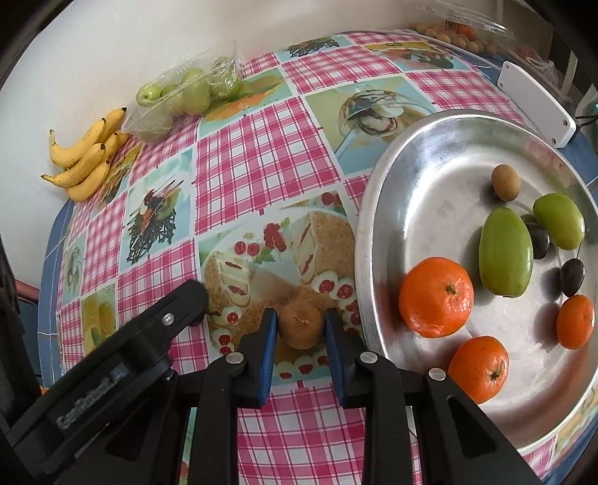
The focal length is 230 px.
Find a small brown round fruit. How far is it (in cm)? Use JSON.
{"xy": [299, 319], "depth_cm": 11.5}
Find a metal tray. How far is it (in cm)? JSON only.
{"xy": [428, 199], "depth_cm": 13.1}
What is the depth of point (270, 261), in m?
0.151
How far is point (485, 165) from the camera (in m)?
0.121
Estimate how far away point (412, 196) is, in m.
0.132
